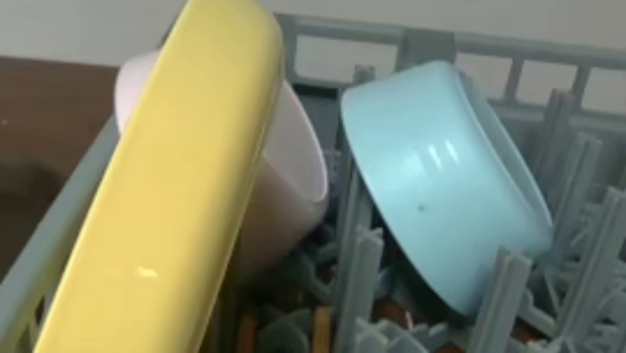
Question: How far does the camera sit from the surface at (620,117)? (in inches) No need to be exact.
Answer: 19in.

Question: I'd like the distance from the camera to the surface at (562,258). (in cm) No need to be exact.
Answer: 41cm.

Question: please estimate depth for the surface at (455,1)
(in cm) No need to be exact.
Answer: 59cm.

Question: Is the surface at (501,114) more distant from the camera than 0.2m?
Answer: Yes.

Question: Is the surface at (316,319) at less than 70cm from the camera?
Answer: Yes.

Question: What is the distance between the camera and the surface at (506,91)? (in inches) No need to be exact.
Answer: 19in.

